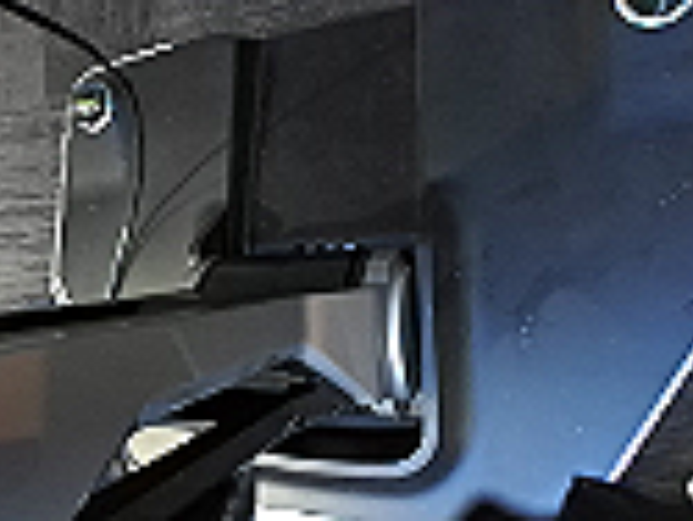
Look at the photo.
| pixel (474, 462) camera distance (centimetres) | 36.7 |
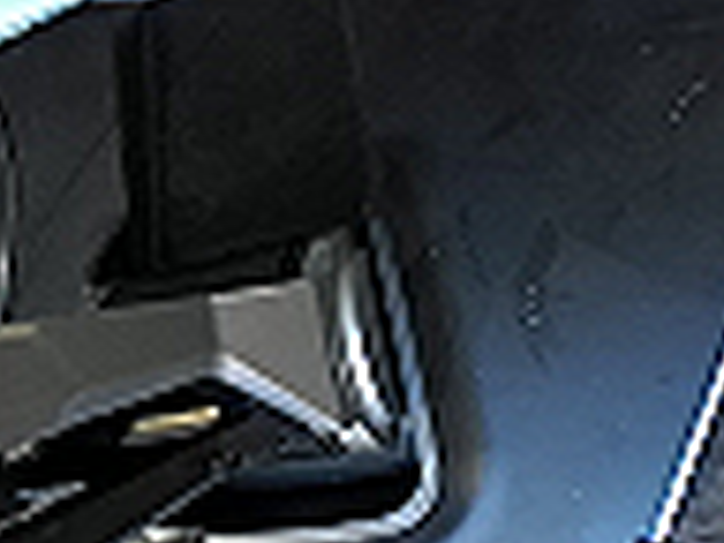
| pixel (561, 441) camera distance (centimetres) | 37.5 |
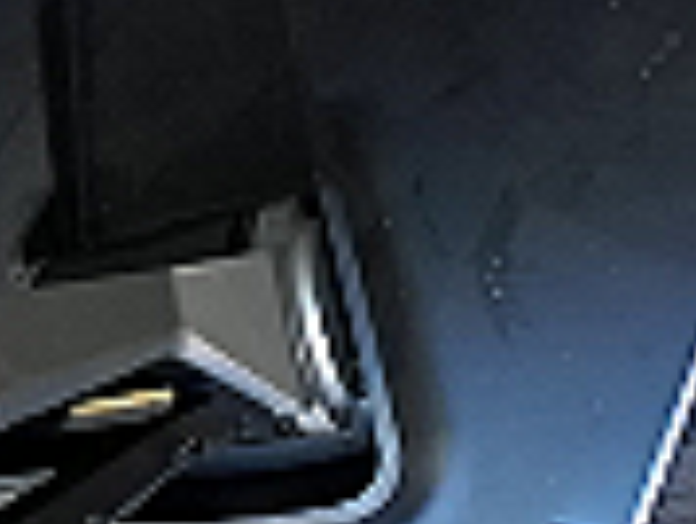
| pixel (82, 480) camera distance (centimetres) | 17.8 |
